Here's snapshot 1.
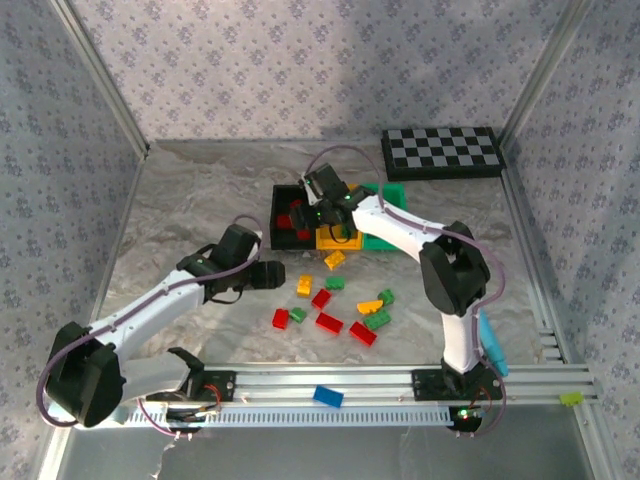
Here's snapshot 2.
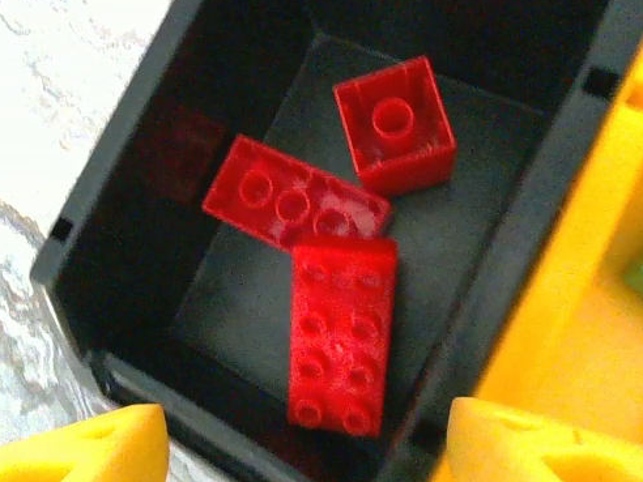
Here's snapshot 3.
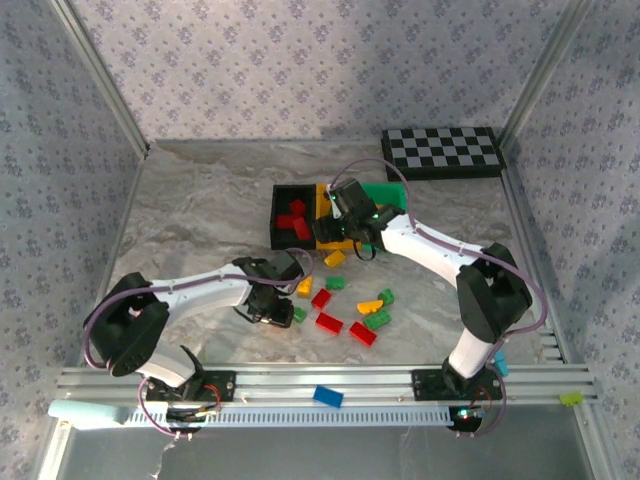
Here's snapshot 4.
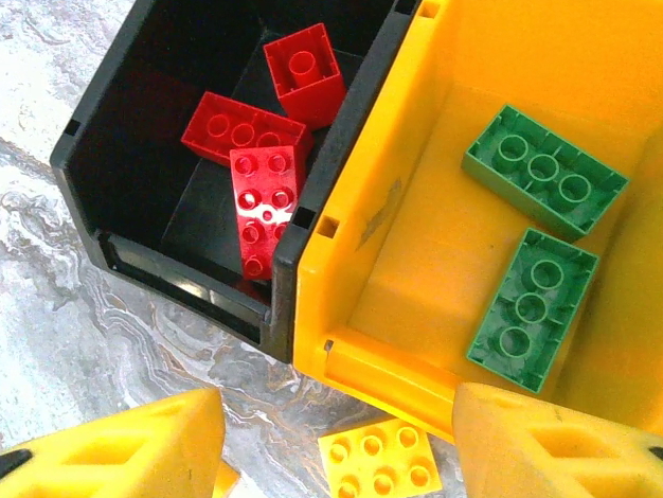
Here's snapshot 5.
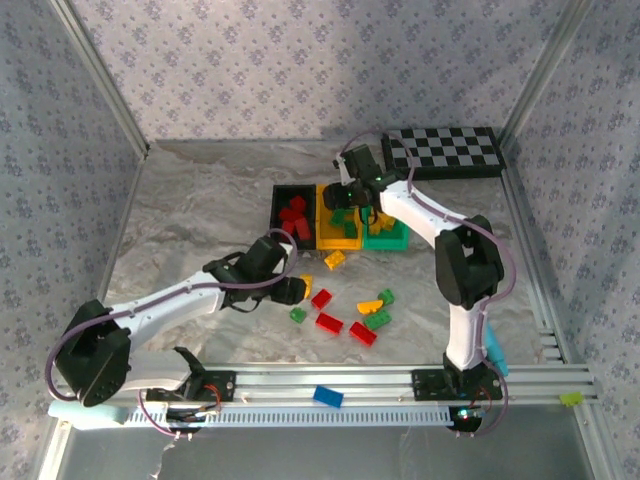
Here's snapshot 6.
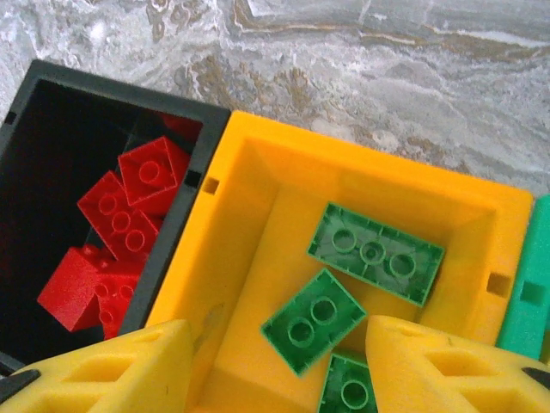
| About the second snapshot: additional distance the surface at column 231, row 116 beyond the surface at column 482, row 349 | 7.3 centimetres |
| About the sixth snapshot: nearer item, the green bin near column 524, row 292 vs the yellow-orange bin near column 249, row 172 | the green bin |
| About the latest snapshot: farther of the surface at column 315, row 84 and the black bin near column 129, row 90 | the surface at column 315, row 84 |
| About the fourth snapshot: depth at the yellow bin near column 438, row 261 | 20.5 centimetres |
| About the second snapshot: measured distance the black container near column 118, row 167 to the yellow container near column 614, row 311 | 16.9 centimetres |
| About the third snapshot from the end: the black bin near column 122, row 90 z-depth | 18.3 centimetres |
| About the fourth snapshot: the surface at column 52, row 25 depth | 29.8 centimetres |
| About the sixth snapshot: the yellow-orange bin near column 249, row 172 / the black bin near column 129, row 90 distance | 7.0 centimetres |
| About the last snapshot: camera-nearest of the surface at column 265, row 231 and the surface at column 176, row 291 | the surface at column 176, row 291 |
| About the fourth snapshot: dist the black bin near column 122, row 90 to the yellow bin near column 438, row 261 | 16.7 centimetres |
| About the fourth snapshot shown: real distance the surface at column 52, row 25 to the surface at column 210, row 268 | 23.3 centimetres |
